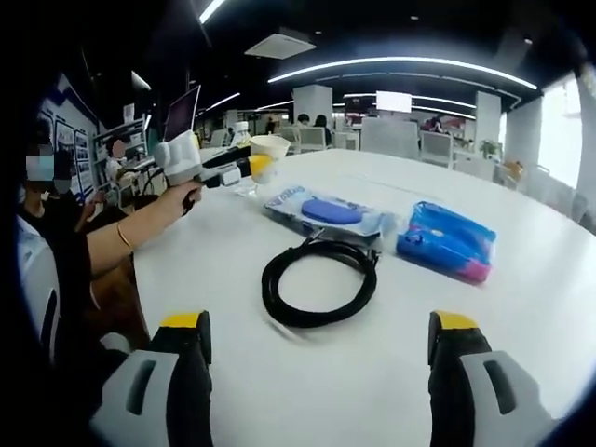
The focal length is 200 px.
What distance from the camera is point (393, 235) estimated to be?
11.42 inches

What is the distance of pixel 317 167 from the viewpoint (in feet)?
2.325

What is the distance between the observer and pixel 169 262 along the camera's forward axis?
230 millimetres

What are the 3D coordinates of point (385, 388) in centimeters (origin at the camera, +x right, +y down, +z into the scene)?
(5.1, 11.9, 10.3)

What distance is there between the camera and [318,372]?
0.121 metres

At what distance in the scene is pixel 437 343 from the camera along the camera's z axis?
0.068m

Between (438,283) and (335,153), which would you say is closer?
(438,283)

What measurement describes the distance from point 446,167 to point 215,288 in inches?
106.10

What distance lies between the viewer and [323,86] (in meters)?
4.486

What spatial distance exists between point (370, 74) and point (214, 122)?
4.522 m

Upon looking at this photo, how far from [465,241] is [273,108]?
6.094 meters

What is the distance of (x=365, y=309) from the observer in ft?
0.570

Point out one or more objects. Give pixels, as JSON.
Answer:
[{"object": "coiled black cable", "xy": [318, 282]}]

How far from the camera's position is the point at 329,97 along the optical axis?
15.113 ft

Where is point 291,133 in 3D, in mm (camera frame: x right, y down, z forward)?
(-449, -1694, 3286)

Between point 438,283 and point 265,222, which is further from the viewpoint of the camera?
point 265,222

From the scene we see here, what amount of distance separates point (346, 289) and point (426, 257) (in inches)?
4.33
